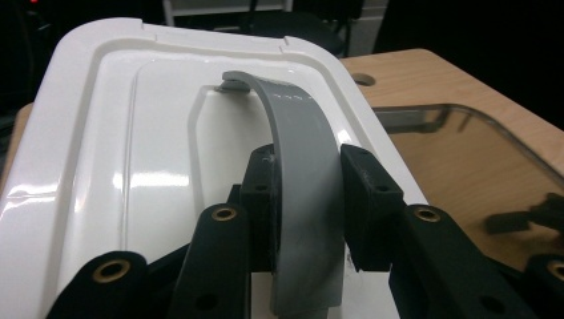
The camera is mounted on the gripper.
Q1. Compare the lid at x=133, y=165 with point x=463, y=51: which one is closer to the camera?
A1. lid at x=133, y=165

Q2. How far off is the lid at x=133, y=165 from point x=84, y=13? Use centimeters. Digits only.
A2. 193.8

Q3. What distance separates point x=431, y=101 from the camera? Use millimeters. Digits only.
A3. 522

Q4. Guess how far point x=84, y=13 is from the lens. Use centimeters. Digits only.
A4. 155.8

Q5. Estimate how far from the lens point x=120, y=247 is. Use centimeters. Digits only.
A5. 9.4

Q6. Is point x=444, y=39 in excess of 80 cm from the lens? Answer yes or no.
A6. yes

